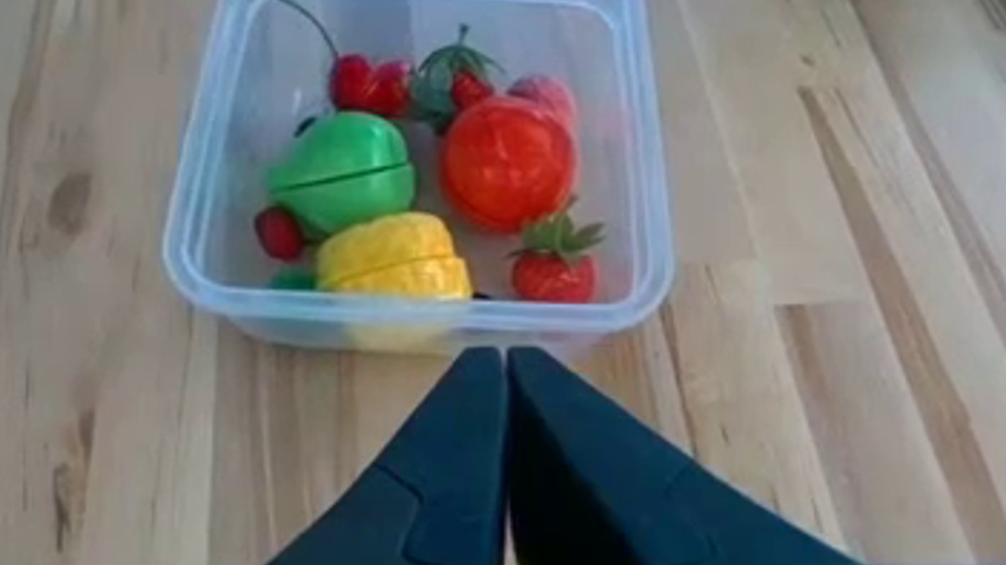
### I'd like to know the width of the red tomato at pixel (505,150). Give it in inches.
About 2.1 in.

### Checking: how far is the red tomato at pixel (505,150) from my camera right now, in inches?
About 14.2 in.

